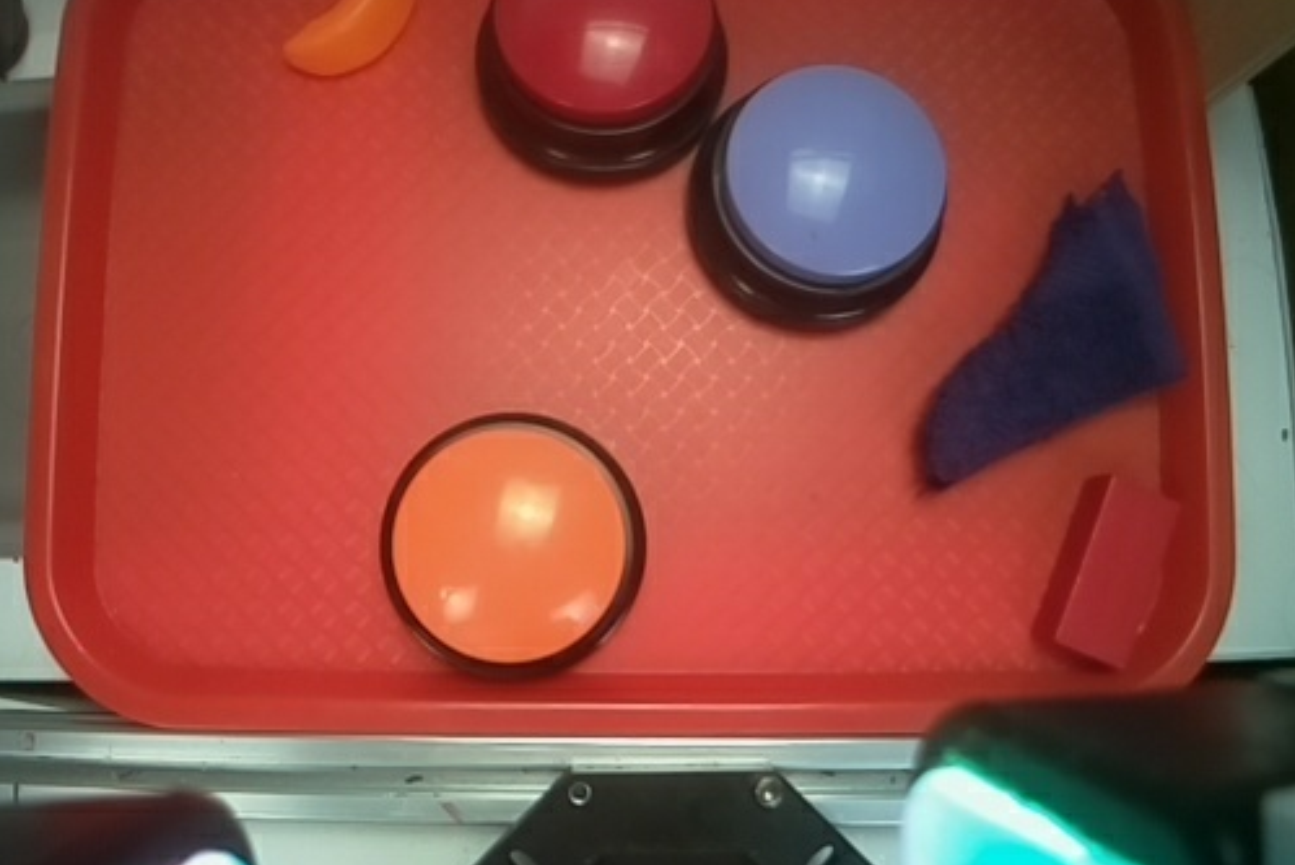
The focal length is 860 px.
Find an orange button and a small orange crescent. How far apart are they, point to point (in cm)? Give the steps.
Orange button: pixel (509, 541), depth ~ 25.8 cm
Small orange crescent: pixel (356, 16), depth ~ 29.1 cm
Offset in the image plane ~ 19.2 cm
Depth offset = 29.1 - 25.8 = 3.3 cm
Distance = sqrt(offset in the image plane**2 + depth offset**2) = sqrt(19.2**2 + 3.3**2) = 19.5 cm
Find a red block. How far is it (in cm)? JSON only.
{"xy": [1112, 575], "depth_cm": 28.4}
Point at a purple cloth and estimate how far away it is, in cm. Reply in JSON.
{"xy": [1062, 338], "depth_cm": 28.3}
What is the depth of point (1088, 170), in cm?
30.2
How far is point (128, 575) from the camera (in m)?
0.290
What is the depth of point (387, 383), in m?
0.295
